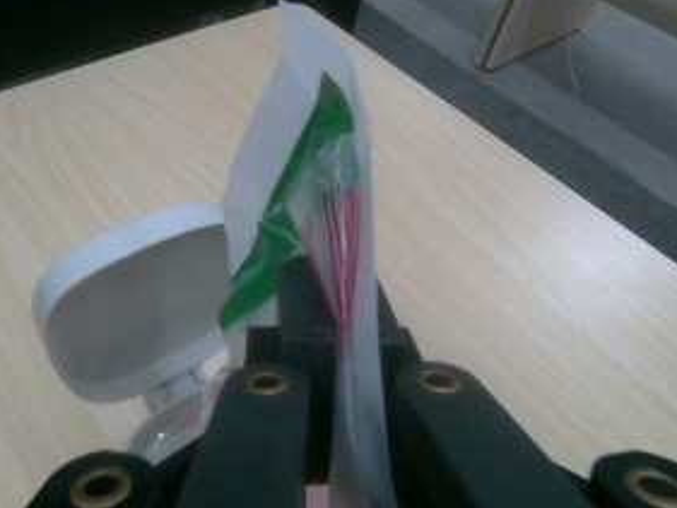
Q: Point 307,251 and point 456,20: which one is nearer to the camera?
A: Point 307,251
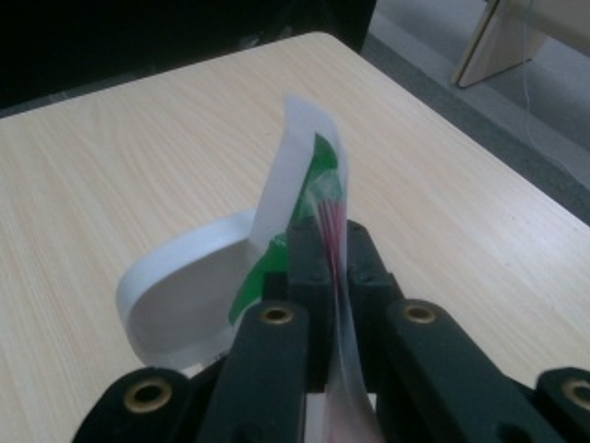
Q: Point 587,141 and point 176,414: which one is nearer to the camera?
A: Point 176,414
